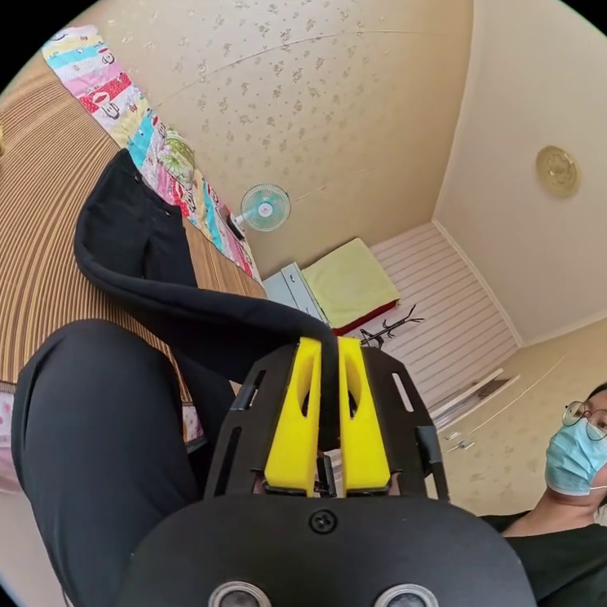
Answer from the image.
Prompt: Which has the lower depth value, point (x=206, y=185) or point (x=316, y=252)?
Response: The nearer one is point (x=206, y=185).

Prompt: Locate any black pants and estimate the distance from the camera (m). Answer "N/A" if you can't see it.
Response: (x=151, y=269), 0.59 meters

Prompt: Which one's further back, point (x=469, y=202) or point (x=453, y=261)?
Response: Point (x=453, y=261) is more distant.

